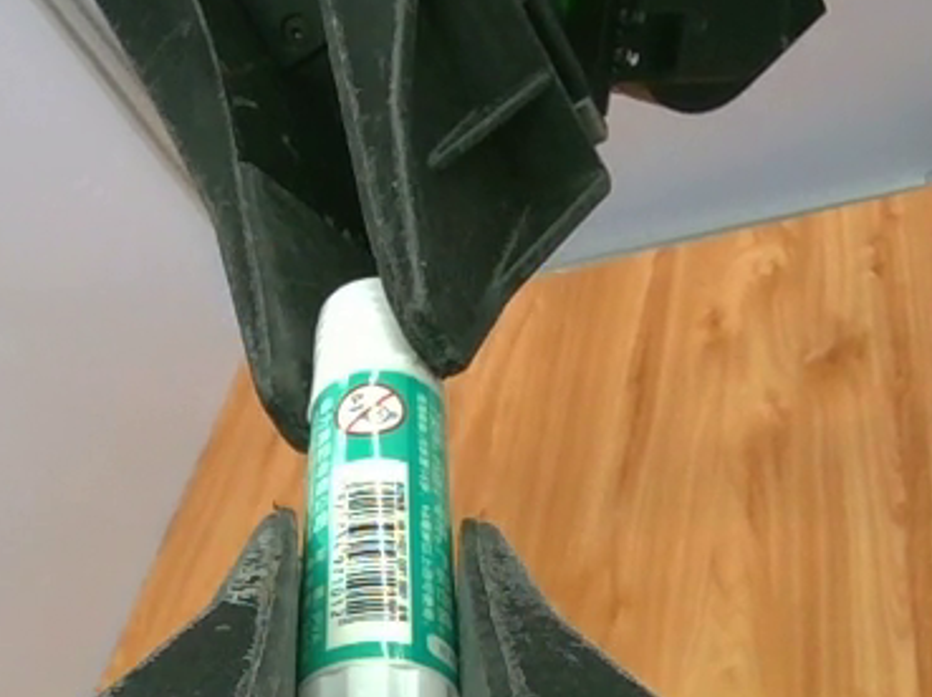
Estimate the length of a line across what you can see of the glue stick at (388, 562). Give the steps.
True size ≈ 1.7 cm
Endpoints: (306, 560), (450, 564)
Size in pixels = √((450 − 306)² + (564 − 560)²) = 144 px
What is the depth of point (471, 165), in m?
0.186
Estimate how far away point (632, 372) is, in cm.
84.0
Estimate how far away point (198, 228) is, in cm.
110.5
